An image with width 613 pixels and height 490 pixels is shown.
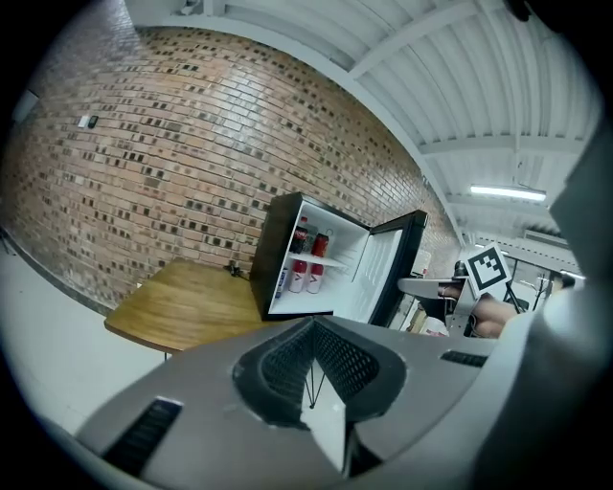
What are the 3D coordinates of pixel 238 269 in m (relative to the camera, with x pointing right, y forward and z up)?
(-0.423, 0.785, -0.174)

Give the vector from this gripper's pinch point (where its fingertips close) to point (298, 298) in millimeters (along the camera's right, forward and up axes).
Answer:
(-66, 558, -230)

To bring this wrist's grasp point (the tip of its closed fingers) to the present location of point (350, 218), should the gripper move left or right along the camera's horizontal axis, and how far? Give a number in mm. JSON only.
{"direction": "right", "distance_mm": 156}

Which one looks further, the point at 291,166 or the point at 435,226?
the point at 435,226

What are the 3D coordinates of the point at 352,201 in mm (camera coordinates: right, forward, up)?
(378, 1240, 342)

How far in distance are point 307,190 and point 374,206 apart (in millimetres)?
756

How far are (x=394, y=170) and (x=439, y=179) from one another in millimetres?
1837

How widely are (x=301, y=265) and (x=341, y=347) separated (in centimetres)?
64.4

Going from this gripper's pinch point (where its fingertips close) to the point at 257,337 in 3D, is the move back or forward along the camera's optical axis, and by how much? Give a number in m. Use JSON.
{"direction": "back", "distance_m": 0.039}

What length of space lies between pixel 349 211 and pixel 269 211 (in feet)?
2.543

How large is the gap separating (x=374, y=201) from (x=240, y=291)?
1.370m

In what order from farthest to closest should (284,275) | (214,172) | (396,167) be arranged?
(396,167) → (214,172) → (284,275)

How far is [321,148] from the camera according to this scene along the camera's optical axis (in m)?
1.008

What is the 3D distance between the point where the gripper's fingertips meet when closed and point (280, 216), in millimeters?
472

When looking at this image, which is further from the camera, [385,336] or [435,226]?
[435,226]

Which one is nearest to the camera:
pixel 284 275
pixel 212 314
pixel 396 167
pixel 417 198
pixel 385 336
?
pixel 385 336

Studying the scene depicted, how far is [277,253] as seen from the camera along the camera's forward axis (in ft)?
1.557

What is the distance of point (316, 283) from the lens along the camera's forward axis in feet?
2.484

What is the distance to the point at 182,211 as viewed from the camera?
2.299ft

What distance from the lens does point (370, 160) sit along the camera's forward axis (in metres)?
1.239

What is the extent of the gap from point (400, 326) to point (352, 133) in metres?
1.875

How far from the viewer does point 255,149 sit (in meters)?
0.816

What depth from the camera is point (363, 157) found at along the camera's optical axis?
3.924 feet

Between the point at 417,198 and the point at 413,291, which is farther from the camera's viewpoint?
the point at 417,198

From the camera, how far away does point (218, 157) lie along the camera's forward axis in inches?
28.78

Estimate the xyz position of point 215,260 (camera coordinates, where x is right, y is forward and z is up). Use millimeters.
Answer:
(-627, 846, -139)

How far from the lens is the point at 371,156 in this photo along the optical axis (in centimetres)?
123.5
